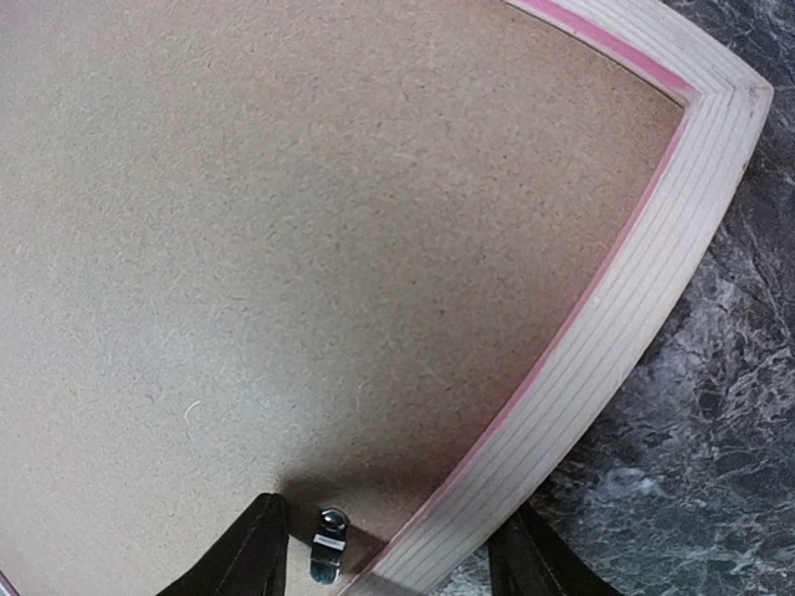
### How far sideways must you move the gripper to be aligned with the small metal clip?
Left 0.015 m

